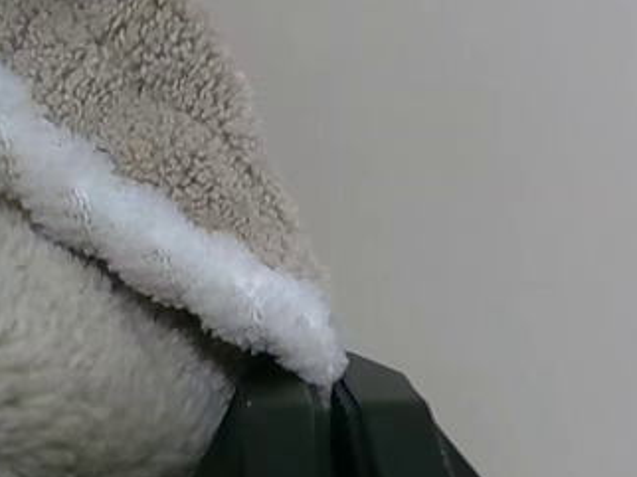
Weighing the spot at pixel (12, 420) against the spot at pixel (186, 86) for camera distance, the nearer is the spot at pixel (12, 420).
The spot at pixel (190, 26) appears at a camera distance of 3.6in.
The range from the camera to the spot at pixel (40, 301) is 2.8in.
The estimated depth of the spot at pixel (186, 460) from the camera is 3.1in.
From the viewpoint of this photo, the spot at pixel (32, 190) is 2.8in away.
